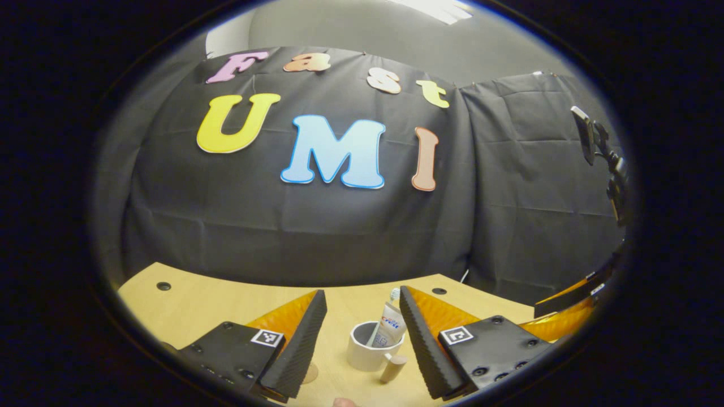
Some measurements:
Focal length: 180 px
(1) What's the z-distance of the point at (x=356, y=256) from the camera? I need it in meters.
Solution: 0.740m
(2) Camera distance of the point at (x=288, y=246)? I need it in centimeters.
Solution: 64.0cm
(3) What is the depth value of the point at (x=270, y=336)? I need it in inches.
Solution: 2.4in
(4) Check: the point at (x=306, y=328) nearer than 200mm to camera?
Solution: yep
